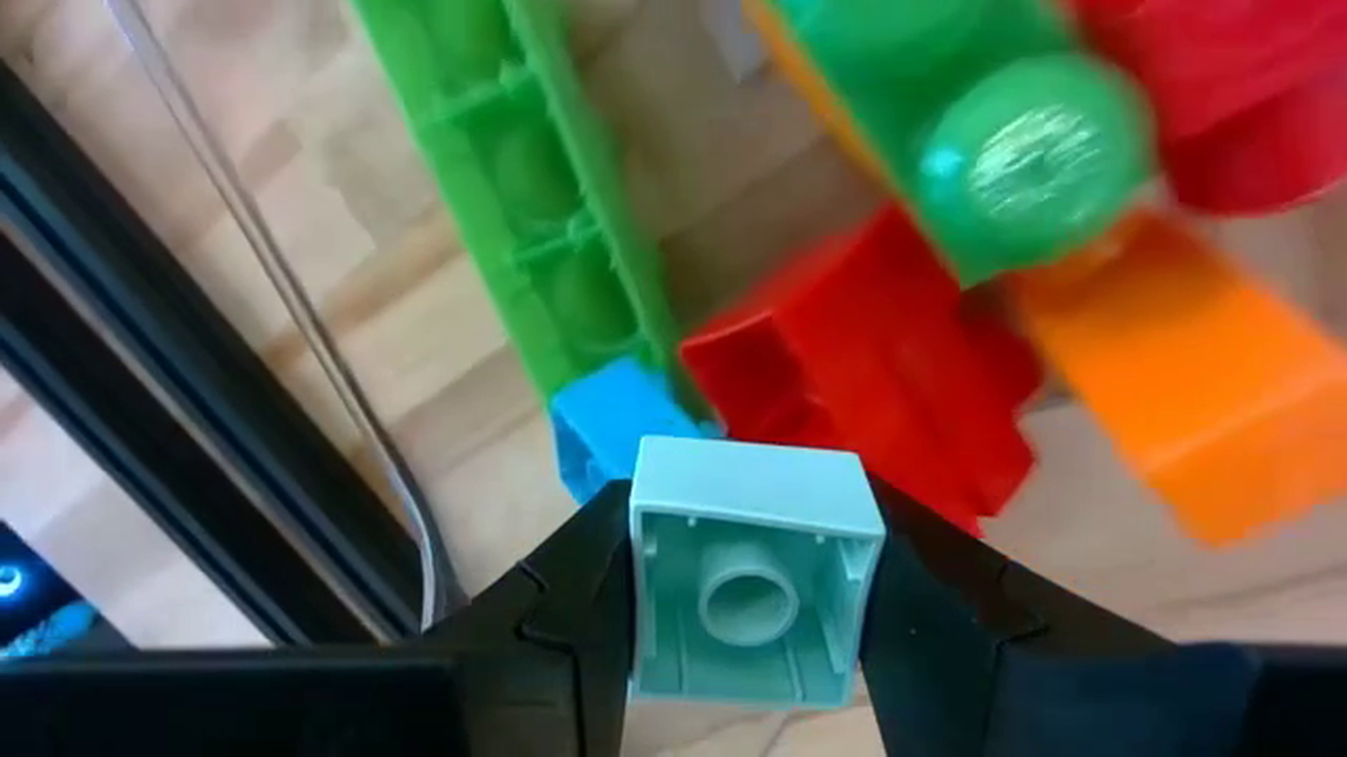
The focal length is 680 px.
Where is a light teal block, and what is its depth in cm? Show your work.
Location: (754, 514)
Opposite edges: (742, 704), (763, 446)
Size in the image = √((763 − 742)² + (704 − 446)²) = 259 px
Actual size ≈ 3.4 cm
Depth = focal length × actual size ÷ size in the image = 680 × 3.4 ÷ 259 = 8.9 cm
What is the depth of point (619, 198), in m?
0.152
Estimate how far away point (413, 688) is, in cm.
3.5
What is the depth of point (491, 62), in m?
0.142
